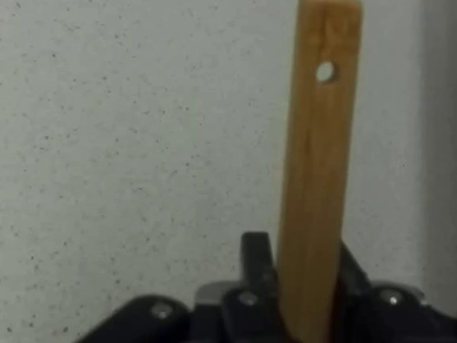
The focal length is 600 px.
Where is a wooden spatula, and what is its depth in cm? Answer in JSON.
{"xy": [322, 144], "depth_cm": 13.0}
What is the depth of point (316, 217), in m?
0.134
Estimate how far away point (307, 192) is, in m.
0.133
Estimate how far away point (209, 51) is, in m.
0.424
